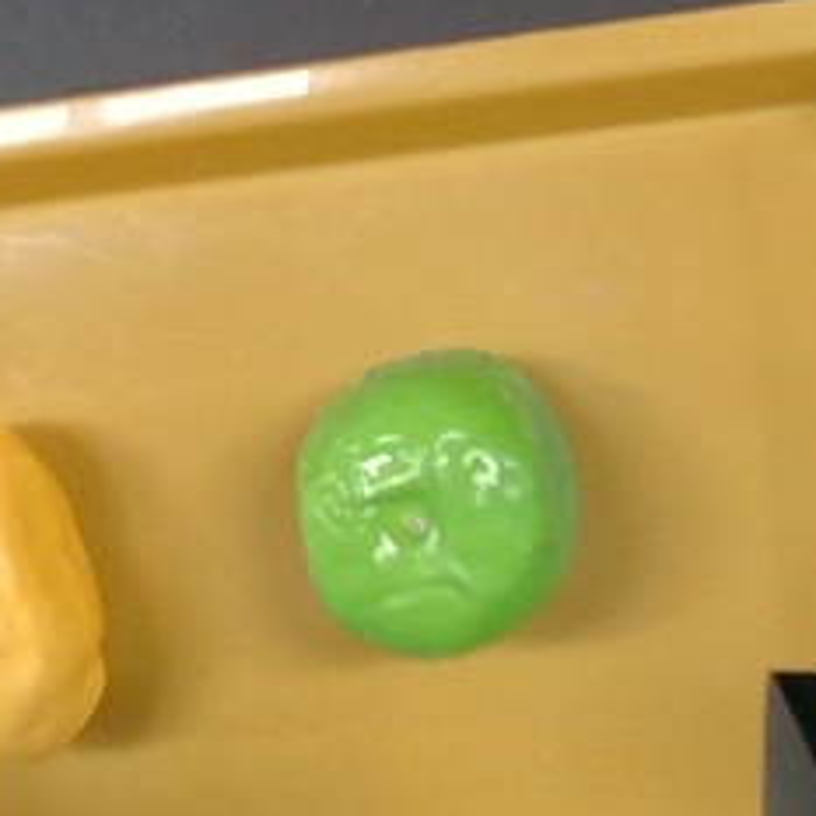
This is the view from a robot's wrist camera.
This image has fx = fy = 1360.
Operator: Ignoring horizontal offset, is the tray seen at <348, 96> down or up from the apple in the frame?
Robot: up
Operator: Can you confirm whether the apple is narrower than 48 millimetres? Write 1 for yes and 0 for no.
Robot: 0
